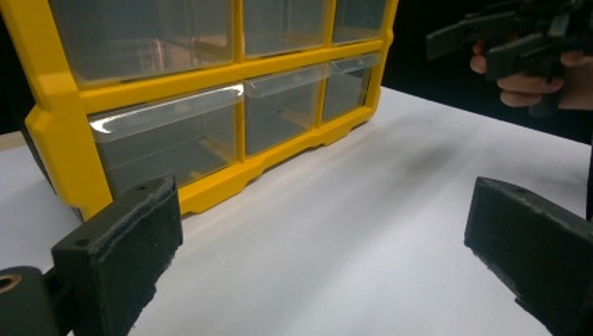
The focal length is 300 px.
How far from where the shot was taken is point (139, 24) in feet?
0.60

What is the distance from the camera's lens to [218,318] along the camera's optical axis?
0.19m

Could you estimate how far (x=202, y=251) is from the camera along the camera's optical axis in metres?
0.24

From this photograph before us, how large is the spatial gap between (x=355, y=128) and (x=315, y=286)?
0.902 feet

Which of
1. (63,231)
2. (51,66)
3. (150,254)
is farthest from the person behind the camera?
(63,231)

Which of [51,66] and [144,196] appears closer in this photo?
[144,196]

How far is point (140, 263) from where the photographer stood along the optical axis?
0.234ft

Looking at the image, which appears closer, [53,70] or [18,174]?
[53,70]

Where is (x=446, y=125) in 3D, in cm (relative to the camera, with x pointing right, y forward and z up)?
(23.6, 47.6, 6.8)

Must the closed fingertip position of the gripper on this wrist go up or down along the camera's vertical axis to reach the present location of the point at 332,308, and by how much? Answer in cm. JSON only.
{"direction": "down", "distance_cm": 8.7}

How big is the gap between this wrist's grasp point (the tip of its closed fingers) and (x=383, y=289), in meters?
0.14

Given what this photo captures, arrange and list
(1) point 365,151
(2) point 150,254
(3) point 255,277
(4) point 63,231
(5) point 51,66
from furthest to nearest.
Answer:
(1) point 365,151, (4) point 63,231, (3) point 255,277, (5) point 51,66, (2) point 150,254

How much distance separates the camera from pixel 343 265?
235mm

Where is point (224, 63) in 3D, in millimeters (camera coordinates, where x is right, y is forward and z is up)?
(-57, 239, 83)

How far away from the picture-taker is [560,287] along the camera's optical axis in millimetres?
61

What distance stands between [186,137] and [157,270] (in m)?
0.18

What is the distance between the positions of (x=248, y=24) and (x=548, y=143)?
1.531 feet

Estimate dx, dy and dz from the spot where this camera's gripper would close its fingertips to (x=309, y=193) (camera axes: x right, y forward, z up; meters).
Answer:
(0.004, 0.193, -0.018)

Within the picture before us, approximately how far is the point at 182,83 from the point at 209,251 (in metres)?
0.13

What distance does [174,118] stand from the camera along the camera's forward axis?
21.3 cm

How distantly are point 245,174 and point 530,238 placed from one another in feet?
0.82

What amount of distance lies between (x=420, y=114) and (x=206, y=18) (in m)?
0.40

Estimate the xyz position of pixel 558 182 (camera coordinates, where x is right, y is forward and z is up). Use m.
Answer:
(0.312, 0.359, -0.017)

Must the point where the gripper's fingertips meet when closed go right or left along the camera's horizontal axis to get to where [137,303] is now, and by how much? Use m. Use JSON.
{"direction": "left", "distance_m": 0.047}

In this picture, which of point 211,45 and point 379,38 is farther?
point 379,38

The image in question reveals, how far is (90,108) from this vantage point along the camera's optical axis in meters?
0.17

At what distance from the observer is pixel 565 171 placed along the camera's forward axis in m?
0.38
